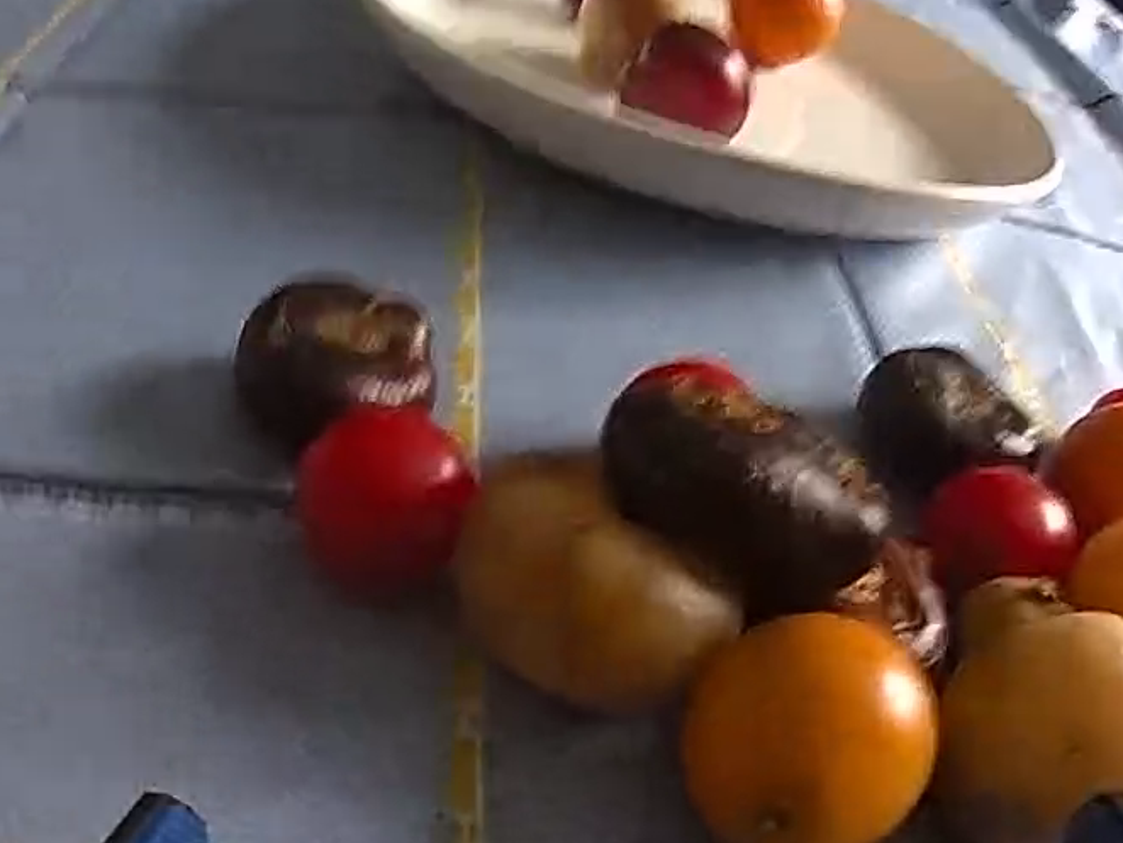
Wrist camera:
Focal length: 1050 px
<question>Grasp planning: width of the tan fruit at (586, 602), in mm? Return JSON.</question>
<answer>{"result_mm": 30}</answer>
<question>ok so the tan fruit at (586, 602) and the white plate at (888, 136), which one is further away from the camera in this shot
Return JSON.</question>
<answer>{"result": "white plate"}</answer>
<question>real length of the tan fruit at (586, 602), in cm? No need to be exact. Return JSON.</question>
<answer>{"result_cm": 4}</answer>
